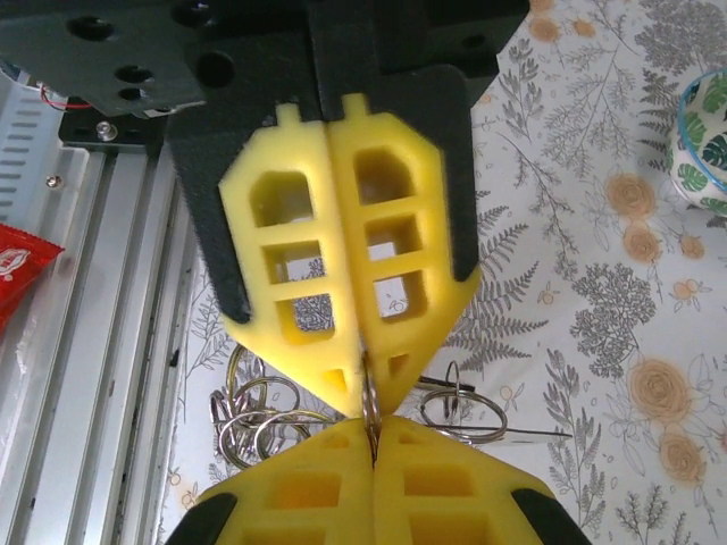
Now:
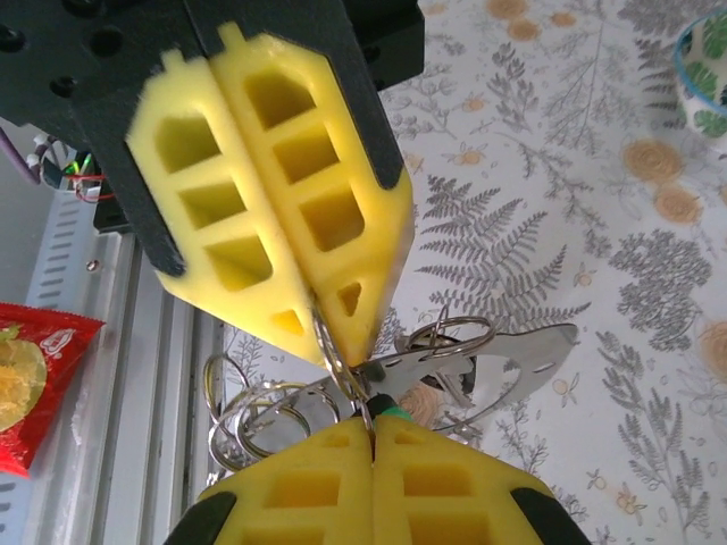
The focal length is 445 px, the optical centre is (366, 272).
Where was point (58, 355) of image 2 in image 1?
[8, 277]
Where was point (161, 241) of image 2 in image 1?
[234, 289]
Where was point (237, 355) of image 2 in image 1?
[205, 309]
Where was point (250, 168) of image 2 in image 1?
[342, 238]
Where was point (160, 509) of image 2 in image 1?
[106, 449]
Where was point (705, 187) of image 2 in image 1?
[669, 233]
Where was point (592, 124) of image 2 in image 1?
[587, 146]
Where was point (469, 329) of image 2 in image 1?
hidden
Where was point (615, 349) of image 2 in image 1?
[559, 367]
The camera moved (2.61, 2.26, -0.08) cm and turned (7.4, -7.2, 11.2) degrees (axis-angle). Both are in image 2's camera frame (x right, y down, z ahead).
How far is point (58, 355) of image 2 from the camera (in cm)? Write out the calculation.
In image 1: (8, 277)
Lens distortion: small
Corrected for the turn = (8, 277) rotated by (-7.4, 7.2, -11.2) degrees = (99, 392)
Parallax in x = 99 - 58 = 41 px
Pixels from centre = 99 - 366 = -267 px
Depth = (focal length * move right - pixels from centre * move ahead) / parallax = (445 * 2.61 - (-267) * (-0.08)) / 41 = (1161.45 - 21.36) / 41 = 1140.09 / 41 = 27.8 cm
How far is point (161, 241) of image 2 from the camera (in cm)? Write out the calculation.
In image 1: (234, 289)
Lens distortion: small
Corrected for the turn = (234, 289) rotated by (-7.4, 7.2, -11.2) degrees = (302, 365)
Parallax in x = 302 - 161 = 141 px
Pixels from centre = 302 - 366 = -64 px
Depth = (focal length * move right - pixels from centre * move ahead) / parallax = (445 * 2.61 - (-64) * (-0.08)) / 141 = (1161.45 - 5.12) / 141 = 1156.33 / 141 = 8.2 cm
